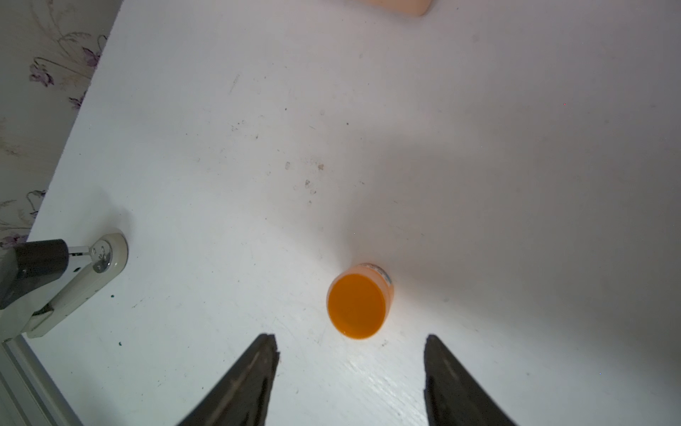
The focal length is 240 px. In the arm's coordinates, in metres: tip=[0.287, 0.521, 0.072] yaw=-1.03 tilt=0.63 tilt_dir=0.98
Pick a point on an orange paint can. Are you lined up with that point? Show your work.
Orange paint can: at (360, 290)
Spot straight below the gripper: (360, 323)
Error right in the picture ≈ 0.000 m
Error up in the picture ≈ 0.015 m
Picture right, in the arm's axes = (cos(yaw), sin(yaw)) = (cos(-1.03), sin(-1.03)) = (0.515, -0.857)
Picture up, in the arm's axes = (-sin(yaw), cos(yaw)) = (0.857, 0.515)
Move = error right * picture right + error up * picture up = 0.000 * (0.515, -0.857) + 0.015 * (0.857, 0.515) = (0.013, 0.008) m
New position = tip + move = (0.287, 0.521) + (0.013, 0.008) = (0.300, 0.529) m
Distance to move = sqrt(0.013^2 + 0.008^2) = 0.015 m
Lined up (within 0.02 m)? 0.015 < 0.02, so yes
